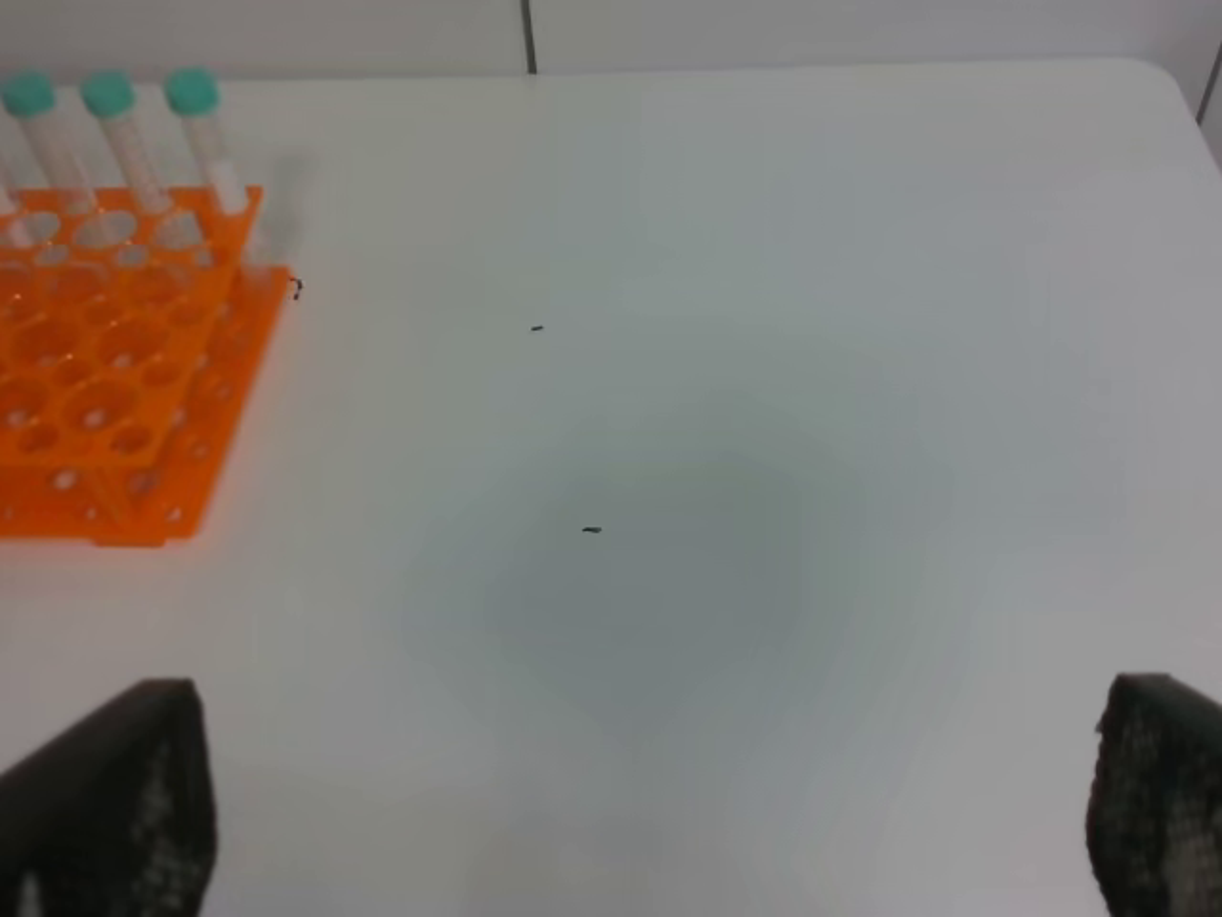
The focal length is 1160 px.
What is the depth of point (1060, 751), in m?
0.399
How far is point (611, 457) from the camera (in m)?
0.496
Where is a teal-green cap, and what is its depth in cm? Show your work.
Pixel: (193, 96)
Opposite edges: (165, 91), (218, 91)
Size in pixels = 218 - 165 = 53 px
Actual size: about 2.2 cm
Distance = focal length * actual size / size in pixels = 1160 * 2.2 / 53 = 48.2 cm
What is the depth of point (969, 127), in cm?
65.1
